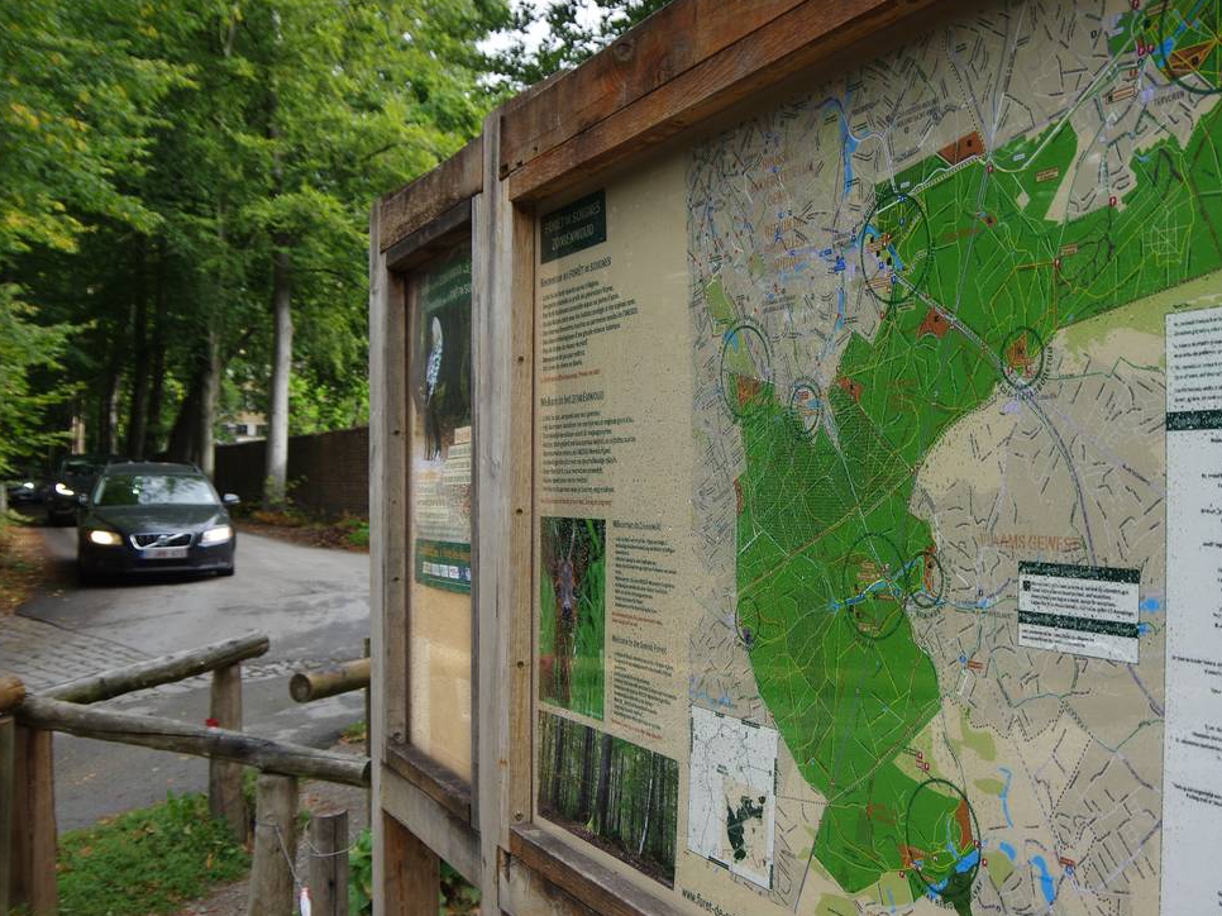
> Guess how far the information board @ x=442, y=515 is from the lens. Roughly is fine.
Roughly 8 ft
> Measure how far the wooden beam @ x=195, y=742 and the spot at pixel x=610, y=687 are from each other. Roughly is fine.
Roughly 9 ft
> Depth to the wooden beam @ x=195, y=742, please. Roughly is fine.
Roughly 13 ft
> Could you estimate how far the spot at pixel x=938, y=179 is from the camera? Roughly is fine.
Roughly 5 ft
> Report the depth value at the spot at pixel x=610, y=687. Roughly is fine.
Roughly 6 ft
